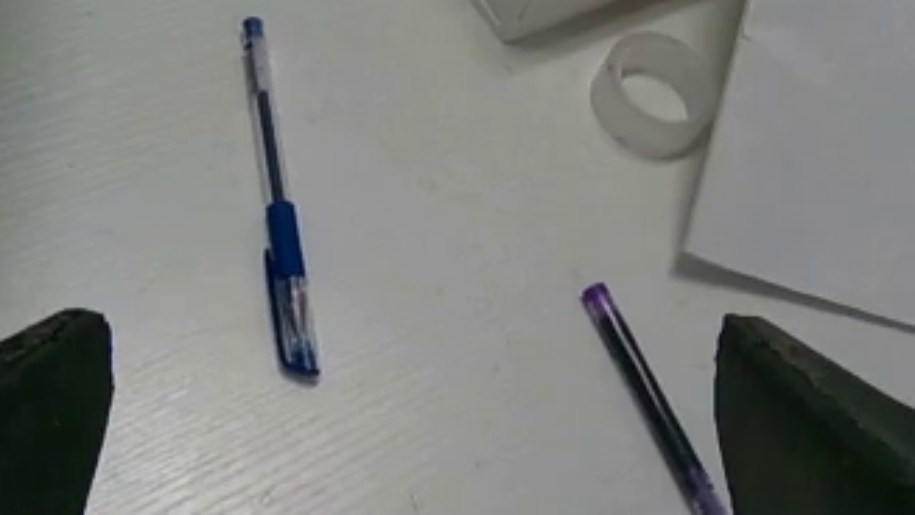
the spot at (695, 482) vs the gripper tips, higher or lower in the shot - lower
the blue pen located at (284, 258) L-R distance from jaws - left by 53 mm
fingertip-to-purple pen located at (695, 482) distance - 269 mm
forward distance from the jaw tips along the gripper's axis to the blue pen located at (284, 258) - 152 mm
